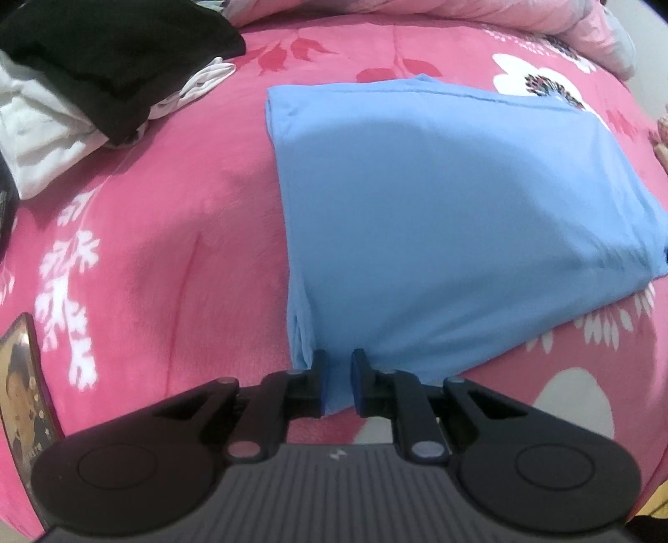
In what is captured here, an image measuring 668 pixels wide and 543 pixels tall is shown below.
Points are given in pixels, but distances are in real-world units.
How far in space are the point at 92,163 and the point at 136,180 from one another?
6.6 cm

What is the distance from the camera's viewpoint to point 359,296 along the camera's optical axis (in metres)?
0.162

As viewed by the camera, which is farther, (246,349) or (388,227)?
(388,227)

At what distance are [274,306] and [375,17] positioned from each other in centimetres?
41.8

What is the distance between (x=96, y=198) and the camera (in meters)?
0.177

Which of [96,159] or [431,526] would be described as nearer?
[431,526]

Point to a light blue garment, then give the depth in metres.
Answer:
(439, 217), 0.180 metres

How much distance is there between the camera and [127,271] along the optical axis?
15.8 centimetres

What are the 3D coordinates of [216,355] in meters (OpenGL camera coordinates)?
(-0.061, -0.037, -0.145)

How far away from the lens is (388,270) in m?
0.167

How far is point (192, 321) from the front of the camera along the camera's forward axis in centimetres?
15.1

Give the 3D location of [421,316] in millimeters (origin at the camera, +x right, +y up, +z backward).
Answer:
(45, -19, -161)

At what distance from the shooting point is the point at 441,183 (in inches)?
7.48

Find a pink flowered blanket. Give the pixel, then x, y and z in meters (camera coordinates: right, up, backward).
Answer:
(166, 250), at (-0.103, 0.019, -0.166)

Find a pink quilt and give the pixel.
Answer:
[521, 21]

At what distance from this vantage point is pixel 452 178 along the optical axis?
19.2 centimetres

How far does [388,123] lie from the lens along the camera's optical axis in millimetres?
212

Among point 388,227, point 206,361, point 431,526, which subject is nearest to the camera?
point 431,526

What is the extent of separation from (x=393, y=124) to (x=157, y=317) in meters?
0.209

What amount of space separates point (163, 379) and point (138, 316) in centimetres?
4.0
